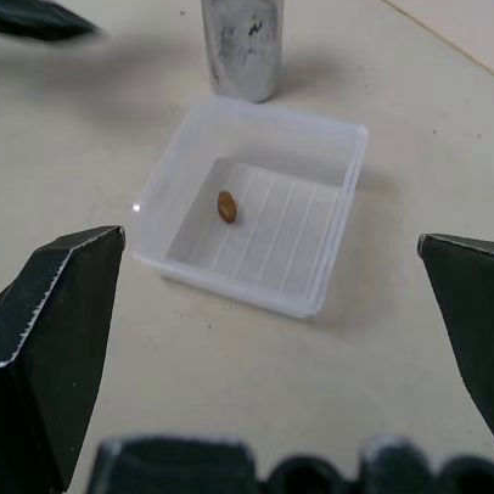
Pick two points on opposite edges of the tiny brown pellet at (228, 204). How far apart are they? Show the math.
True span ≈ 1.9 cm
Edges: (228, 191), (228, 223)
Span in the image = 223 − 191 = 32 px
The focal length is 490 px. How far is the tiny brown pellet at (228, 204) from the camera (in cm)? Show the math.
Distance from the camera = focal length × true span / span in the image = 490 × 1.9 / 32 = 29.1 cm
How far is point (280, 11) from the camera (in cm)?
30.6
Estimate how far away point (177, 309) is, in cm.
25.0
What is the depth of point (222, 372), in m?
0.228
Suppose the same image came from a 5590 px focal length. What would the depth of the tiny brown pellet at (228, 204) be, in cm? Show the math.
Distance from the camera = focal length × true span / span in the image = 5590 × 1.9 / 32 = 331.9 cm
